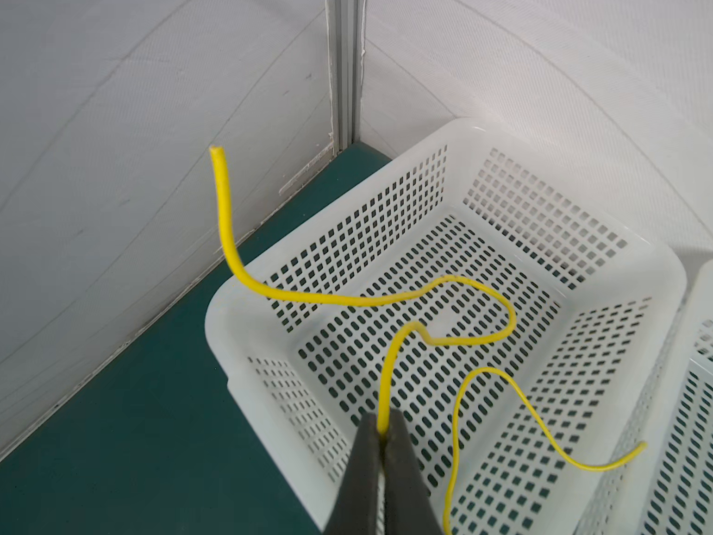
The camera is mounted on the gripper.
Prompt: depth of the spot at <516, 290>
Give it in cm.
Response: 35.1 centimeters

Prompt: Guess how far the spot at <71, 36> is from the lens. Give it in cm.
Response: 19.5 centimeters

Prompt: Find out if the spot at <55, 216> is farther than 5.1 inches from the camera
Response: yes

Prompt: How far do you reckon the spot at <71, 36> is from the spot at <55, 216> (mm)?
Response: 117 millimeters

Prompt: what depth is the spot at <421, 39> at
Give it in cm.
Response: 30.8 centimeters

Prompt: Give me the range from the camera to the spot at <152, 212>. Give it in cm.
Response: 30.3 centimeters

